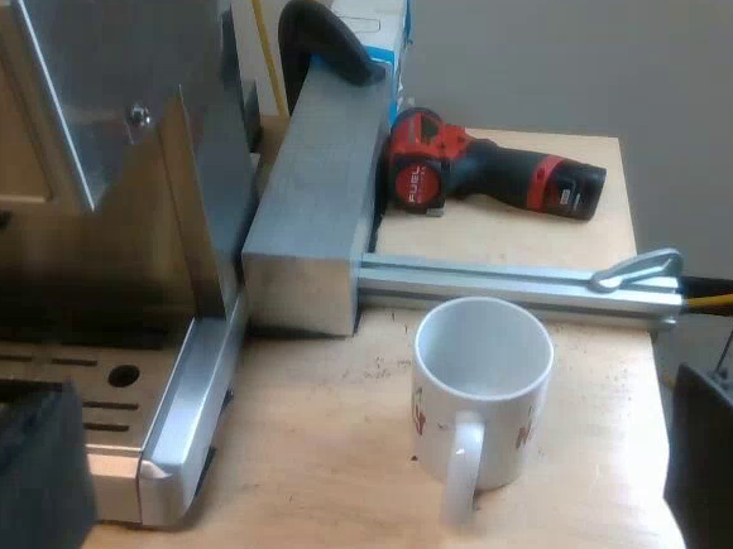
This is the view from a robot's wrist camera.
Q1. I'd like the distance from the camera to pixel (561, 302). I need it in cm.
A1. 58.0 centimeters

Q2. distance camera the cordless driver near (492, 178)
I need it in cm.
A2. 69.4 centimeters

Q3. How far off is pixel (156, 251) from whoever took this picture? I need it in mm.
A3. 496 millimeters

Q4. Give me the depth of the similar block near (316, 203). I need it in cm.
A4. 57.8 centimeters

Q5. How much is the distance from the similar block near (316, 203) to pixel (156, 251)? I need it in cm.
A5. 13.3 centimeters

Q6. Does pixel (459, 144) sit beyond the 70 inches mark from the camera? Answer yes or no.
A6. no

